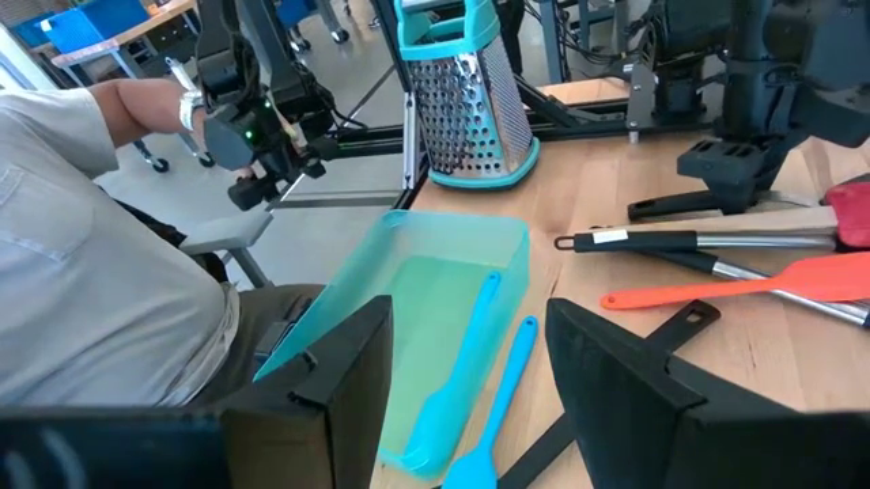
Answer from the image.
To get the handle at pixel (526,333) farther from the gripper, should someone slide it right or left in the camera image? Right.
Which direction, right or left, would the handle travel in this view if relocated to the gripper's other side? Left.
